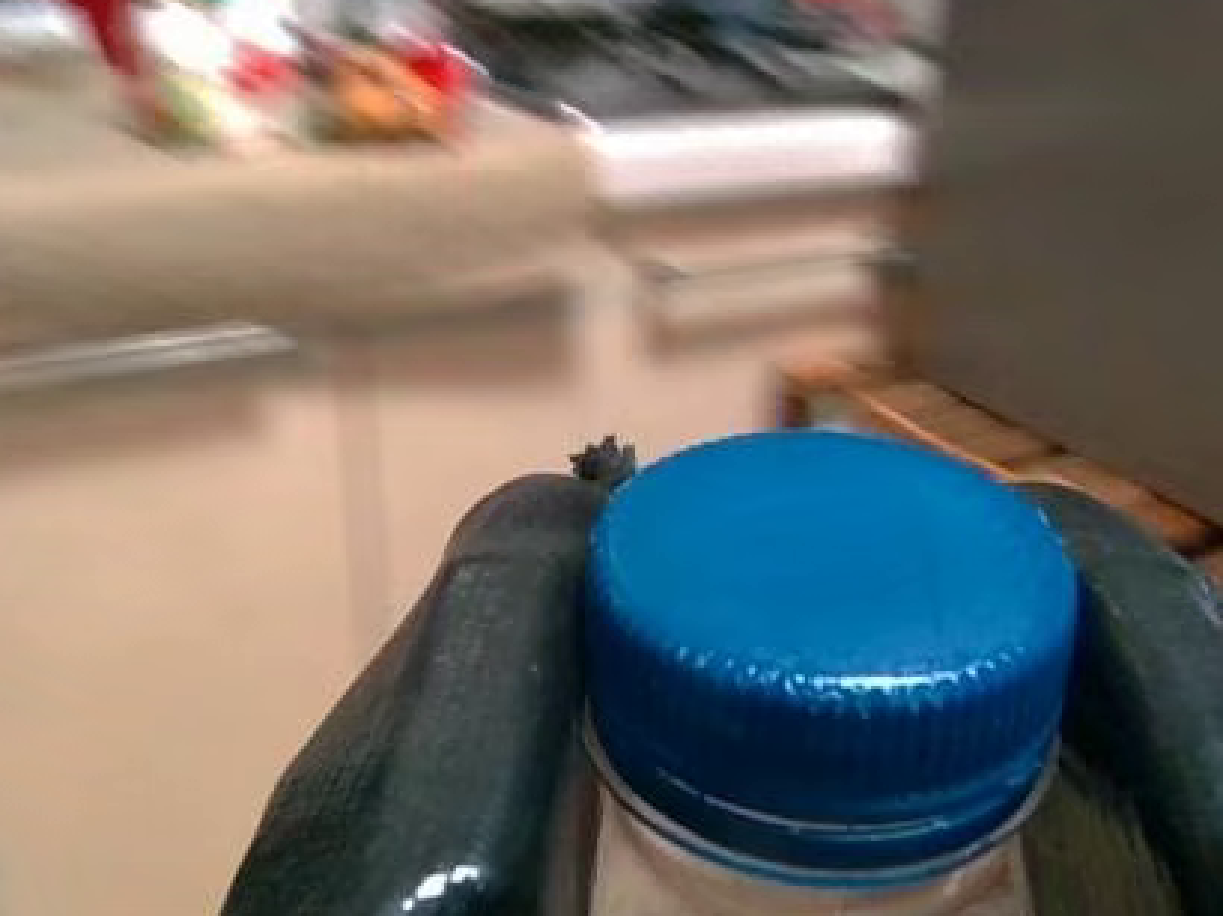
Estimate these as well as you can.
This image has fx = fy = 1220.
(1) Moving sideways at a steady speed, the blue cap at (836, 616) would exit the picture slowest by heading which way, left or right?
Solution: left
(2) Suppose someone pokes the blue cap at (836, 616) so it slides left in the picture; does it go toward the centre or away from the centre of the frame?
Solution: toward the centre
